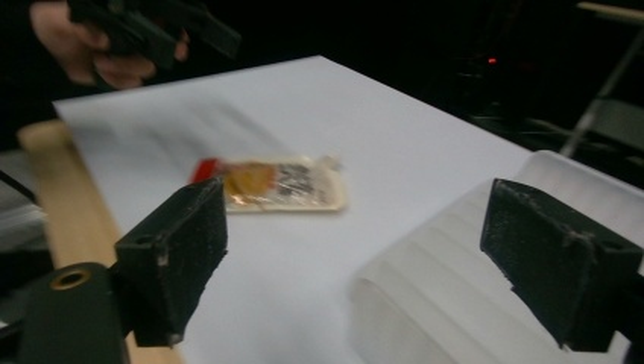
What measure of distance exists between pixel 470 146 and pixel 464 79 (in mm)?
1510

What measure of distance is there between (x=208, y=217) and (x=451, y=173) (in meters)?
0.385

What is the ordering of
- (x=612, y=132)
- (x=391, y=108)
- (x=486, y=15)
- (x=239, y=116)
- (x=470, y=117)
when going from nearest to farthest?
(x=239, y=116) → (x=391, y=108) → (x=612, y=132) → (x=486, y=15) → (x=470, y=117)

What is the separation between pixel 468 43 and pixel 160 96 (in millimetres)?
1513

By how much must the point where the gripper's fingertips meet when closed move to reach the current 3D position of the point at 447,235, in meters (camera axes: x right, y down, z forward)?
(0.084, 0.034, 0.131)

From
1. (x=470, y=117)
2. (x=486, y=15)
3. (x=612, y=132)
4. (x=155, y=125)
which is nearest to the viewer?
(x=155, y=125)

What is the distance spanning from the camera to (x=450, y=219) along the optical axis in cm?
25.8

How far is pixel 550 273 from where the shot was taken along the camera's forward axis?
67 mm

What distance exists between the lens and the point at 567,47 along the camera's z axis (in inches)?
66.06

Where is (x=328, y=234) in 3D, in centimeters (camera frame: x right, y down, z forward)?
(0.7, 5.1, 32.0)

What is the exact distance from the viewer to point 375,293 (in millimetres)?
172

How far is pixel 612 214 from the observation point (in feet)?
0.876

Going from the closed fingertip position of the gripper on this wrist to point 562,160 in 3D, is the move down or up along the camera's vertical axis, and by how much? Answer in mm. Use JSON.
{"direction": "up", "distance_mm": 26}

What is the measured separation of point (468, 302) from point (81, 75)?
40.8cm

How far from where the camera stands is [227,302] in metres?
0.255

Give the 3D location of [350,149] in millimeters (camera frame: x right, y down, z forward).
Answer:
(38, -43, 444)

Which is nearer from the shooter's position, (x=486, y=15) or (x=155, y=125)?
(x=155, y=125)

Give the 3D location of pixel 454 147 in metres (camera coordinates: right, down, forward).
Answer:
(0.190, -0.048, 0.470)

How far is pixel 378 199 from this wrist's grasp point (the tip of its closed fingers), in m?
0.260

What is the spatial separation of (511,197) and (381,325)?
128mm

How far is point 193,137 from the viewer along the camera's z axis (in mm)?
439

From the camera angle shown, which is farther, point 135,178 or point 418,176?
point 418,176

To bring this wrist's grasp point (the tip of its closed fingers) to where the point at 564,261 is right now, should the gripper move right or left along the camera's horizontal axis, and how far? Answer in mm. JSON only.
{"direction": "right", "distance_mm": 38}

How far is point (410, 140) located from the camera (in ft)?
1.561

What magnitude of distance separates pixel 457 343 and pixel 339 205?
0.174 meters

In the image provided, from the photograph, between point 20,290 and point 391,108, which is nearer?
point 20,290

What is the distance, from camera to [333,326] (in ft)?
0.807
